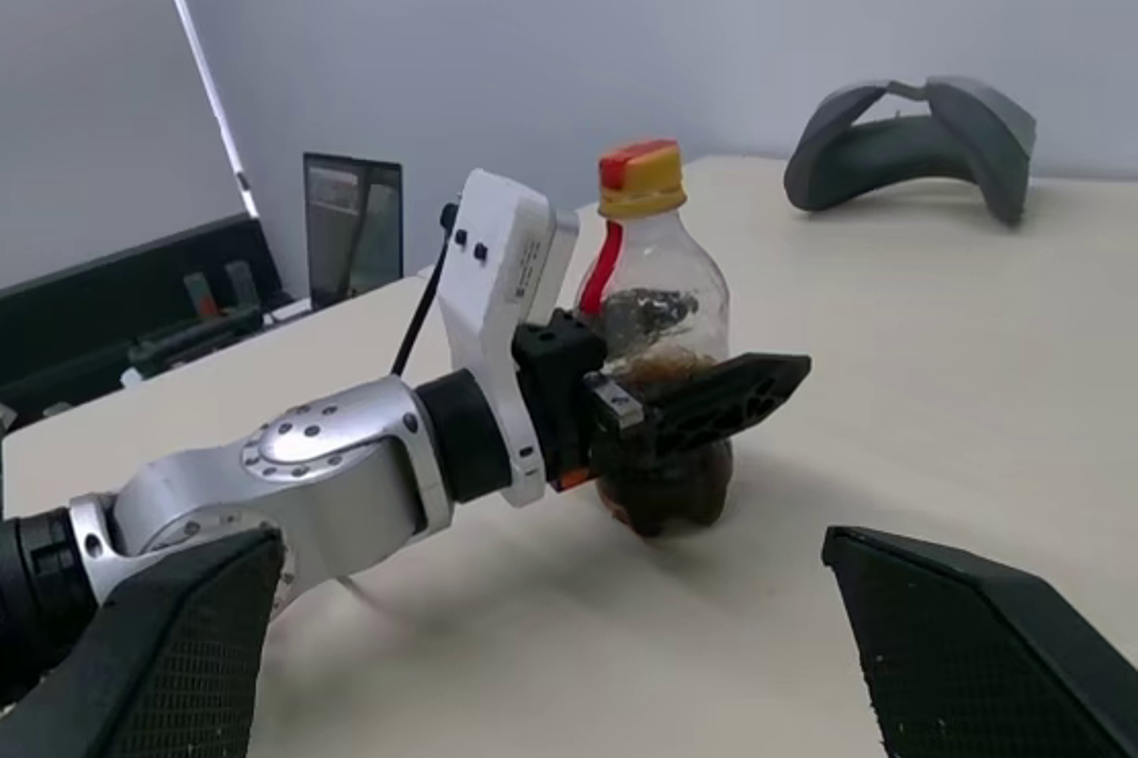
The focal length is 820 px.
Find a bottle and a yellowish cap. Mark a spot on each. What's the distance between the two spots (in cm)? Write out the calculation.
Bottle: at (653, 293), depth ≈ 29.8 cm
Yellowish cap: at (639, 171), depth ≈ 28.0 cm
Offset in the image plane ≈ 4.0 cm
Depth offset = 29.8 − 28.0 = 1.8 cm
Distance = √(offset in the image plane² + depth offset²) = √(4.0² + 1.8²) = 4.4 cm
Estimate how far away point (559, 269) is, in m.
0.27
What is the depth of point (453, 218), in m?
0.28
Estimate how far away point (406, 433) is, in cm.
28.4
